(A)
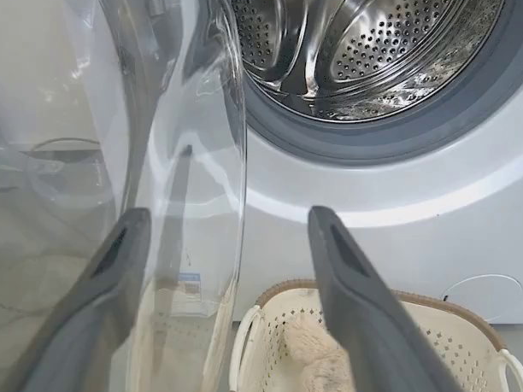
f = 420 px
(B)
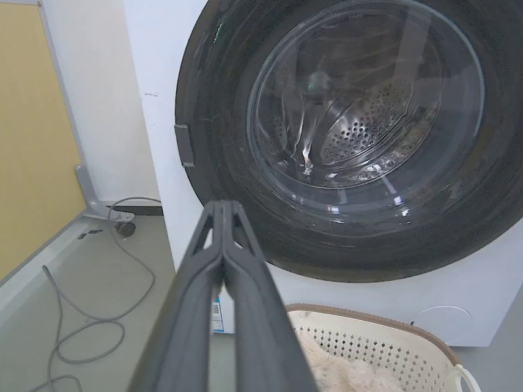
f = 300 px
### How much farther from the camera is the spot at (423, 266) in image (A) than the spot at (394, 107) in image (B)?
12.0cm

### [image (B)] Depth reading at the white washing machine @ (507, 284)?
53.8cm

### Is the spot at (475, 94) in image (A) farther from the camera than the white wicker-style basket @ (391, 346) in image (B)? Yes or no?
no

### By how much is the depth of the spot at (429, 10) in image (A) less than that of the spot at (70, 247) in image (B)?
29.1cm

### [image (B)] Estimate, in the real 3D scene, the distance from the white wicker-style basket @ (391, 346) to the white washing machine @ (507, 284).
22.2cm

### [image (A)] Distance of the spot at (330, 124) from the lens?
50.1cm

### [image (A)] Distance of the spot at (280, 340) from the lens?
58.5cm

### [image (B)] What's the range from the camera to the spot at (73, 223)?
102.4cm

